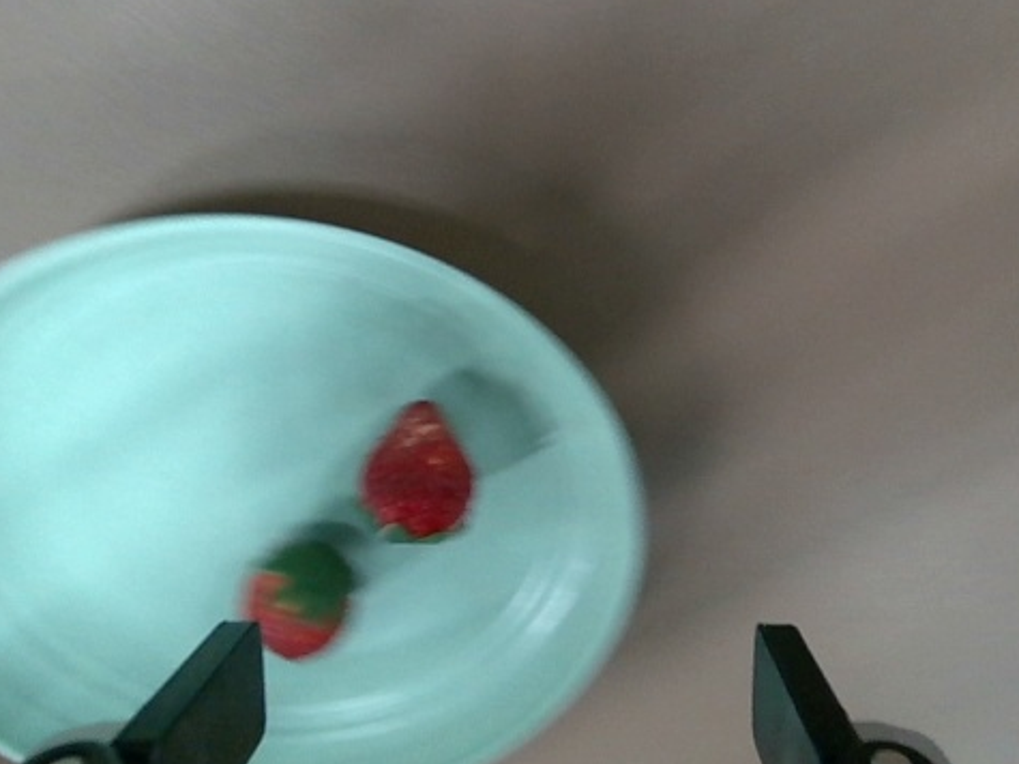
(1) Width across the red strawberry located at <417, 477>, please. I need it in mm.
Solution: Approximately 29 millimeters
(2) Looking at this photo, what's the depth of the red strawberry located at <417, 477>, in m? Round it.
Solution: Approximately 0.21 meters
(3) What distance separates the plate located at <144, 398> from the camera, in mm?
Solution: Approximately 216 millimeters
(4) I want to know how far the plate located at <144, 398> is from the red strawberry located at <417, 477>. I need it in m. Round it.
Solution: Approximately 0.08 meters
